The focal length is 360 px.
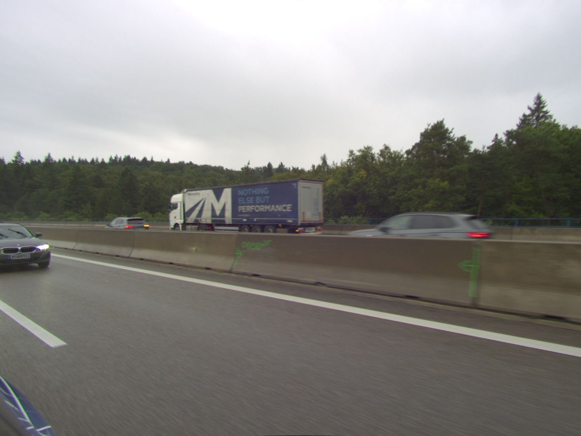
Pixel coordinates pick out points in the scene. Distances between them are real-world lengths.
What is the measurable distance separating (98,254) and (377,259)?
1294cm

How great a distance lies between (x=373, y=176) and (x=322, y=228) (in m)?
21.5

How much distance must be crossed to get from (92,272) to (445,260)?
10.0 metres

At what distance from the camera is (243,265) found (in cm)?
926

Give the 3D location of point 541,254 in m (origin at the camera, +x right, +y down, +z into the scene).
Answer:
(3.50, 0.49, 4.95)

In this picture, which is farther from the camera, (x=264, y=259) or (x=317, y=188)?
(x=317, y=188)

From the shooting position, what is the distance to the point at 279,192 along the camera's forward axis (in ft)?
81.4

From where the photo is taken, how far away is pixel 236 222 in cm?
2782

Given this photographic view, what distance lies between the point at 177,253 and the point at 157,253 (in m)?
1.17

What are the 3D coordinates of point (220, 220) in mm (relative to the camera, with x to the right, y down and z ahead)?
(-5562, 176, 29145)

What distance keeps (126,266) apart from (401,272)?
964 cm

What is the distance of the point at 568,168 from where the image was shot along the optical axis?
4067 cm

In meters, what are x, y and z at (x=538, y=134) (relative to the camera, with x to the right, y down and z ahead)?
(29.67, -9.73, 42.39)

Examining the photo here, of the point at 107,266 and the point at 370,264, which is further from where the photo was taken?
the point at 107,266

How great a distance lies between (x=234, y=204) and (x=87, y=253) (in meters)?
12.9

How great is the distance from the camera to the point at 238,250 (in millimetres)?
9535

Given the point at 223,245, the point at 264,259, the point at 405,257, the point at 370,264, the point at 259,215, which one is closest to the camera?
the point at 405,257

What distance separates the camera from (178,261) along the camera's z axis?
37.1ft

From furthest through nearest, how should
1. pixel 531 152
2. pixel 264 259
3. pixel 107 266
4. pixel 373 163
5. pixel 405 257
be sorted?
1. pixel 373 163
2. pixel 531 152
3. pixel 107 266
4. pixel 264 259
5. pixel 405 257

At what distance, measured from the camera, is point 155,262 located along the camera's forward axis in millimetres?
11997

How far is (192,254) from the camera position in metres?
10.9

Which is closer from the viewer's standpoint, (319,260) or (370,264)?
(370,264)

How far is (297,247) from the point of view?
26.5 ft
